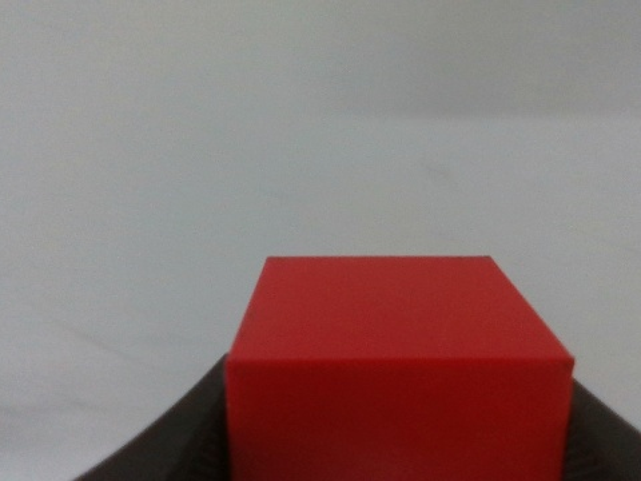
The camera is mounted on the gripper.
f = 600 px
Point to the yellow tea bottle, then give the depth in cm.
not visible
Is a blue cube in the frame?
no
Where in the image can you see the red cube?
(395, 361)
